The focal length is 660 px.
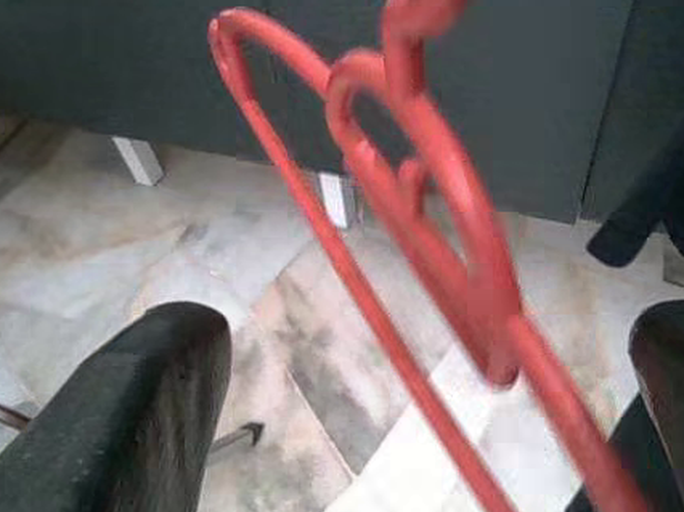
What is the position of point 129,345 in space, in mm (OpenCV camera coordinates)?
(-26, 11, 80)

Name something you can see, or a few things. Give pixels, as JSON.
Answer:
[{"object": "red hanger", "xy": [431, 241]}]

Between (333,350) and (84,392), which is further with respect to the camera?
(333,350)

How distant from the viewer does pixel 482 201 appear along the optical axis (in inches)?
4.13

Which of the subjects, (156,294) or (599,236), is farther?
(156,294)

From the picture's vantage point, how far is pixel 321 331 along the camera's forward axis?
3.186ft

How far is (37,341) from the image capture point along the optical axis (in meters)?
1.029

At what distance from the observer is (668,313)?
8.9 cm

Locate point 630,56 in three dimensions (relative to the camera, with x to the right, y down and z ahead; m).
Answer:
(0.268, -0.185, 0.590)

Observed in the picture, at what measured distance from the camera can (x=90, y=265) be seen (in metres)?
1.112

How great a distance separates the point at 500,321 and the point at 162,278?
1019 mm

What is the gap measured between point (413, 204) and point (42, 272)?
1099 millimetres

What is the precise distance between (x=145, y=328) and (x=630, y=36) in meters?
0.604

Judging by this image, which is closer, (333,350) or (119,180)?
(333,350)

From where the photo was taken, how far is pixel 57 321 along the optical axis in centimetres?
104.8

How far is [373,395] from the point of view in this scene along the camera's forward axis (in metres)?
0.893

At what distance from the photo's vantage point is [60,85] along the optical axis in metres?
0.940

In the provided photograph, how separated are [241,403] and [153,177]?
0.497m
